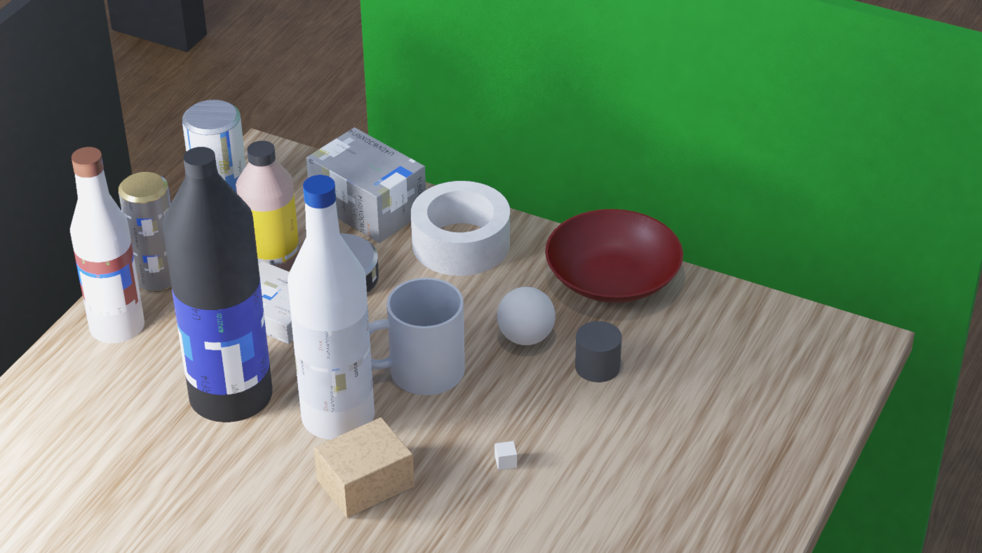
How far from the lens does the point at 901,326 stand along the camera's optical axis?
8.064 ft

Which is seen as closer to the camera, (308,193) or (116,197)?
(308,193)

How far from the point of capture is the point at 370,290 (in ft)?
6.953

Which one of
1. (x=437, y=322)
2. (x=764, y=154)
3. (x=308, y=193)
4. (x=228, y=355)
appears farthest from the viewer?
(x=764, y=154)

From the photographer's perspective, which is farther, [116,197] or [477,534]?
[116,197]

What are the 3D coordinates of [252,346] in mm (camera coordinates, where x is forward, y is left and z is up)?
(1921, 241, -70)

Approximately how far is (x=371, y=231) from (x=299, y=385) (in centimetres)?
30.8

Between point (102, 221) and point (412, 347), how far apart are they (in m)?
0.345

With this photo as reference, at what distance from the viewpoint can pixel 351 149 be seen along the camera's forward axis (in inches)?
87.16

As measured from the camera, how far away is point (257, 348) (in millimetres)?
1930

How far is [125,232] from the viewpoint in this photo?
1.991 m

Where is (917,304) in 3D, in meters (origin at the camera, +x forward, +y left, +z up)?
(2.424, -0.543, -0.035)

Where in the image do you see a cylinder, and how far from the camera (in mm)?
(598, 351), 1983 mm

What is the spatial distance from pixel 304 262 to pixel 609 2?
0.710 metres

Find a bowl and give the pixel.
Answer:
[614, 255]

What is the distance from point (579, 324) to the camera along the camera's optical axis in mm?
2081

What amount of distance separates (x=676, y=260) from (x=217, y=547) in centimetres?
61.4

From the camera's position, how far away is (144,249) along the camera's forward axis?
2082mm

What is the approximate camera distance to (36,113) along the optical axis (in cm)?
230.4
